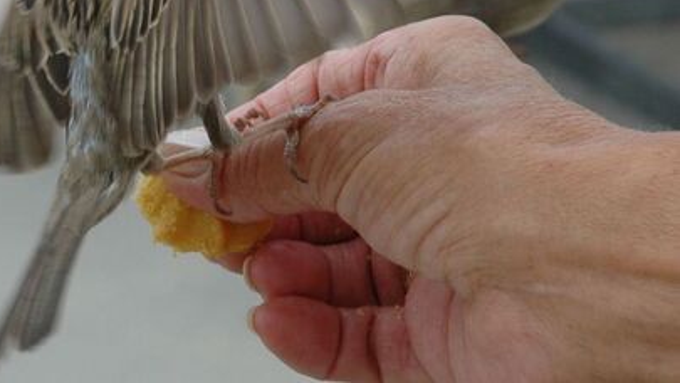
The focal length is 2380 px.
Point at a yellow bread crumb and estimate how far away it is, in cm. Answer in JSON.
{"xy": [192, 224], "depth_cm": 58.0}
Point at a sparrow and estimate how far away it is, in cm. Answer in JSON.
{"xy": [173, 22], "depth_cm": 52.8}
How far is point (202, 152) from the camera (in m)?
0.572
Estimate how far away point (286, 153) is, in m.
0.546
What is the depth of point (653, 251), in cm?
46.0
